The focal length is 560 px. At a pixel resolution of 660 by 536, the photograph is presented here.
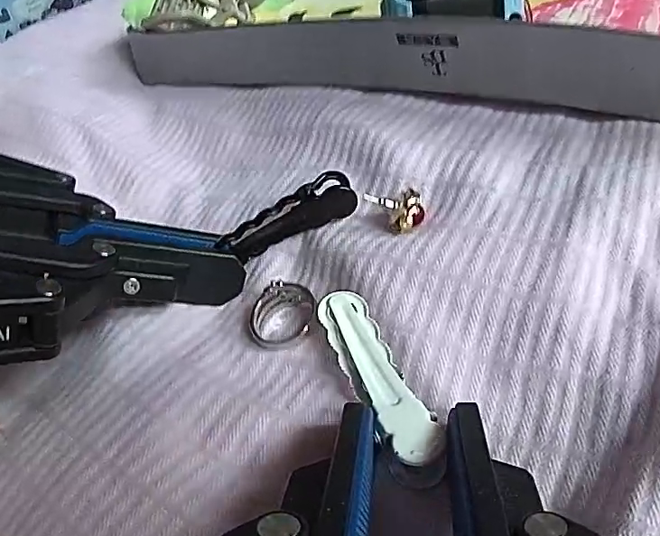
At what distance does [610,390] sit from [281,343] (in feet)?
0.281

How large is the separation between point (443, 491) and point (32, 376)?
0.418 ft

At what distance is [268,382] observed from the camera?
142mm

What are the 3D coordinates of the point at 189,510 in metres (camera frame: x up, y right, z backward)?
(-0.054, -0.033, -0.115)

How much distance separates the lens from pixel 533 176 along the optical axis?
16.4cm

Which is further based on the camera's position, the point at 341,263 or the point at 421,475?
the point at 341,263

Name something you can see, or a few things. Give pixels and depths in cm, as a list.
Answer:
- white clip (376,367): 12.9 cm

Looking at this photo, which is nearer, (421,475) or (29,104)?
(421,475)

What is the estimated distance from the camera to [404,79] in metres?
0.204

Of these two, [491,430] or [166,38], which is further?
[166,38]

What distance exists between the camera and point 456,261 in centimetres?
15.0

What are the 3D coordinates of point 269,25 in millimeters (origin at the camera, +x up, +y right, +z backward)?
(100, -27, -214)

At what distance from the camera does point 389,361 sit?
13.1cm

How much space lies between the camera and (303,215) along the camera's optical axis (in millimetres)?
174

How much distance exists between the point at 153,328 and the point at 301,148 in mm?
90

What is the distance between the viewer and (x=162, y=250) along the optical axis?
15.7 centimetres

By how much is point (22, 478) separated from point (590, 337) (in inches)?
5.97

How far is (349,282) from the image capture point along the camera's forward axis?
6.21 inches
